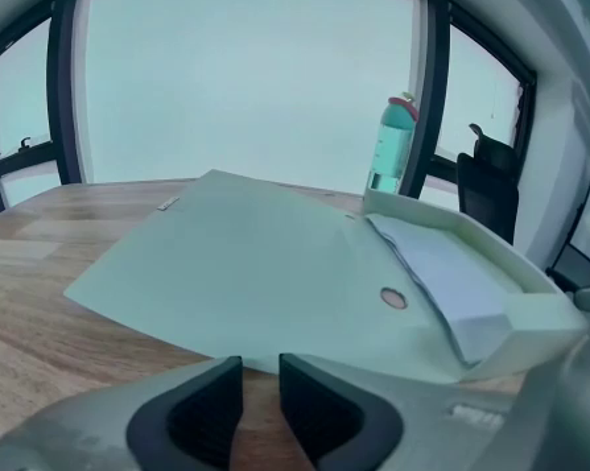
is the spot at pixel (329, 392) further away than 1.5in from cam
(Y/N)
Y
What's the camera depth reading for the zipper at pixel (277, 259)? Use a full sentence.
I can't tell, because I don't see any zipper.
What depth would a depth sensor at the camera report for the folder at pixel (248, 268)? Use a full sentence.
The image puts the folder at pixel (248, 268) at a depth of 6in.
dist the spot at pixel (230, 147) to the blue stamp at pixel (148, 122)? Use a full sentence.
This image doesn't seem to have a blue stamp in it.
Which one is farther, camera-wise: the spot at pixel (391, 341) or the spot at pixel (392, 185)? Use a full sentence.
Of the spot at pixel (391, 341) and the spot at pixel (392, 185), the one farther from the camera is the spot at pixel (392, 185).
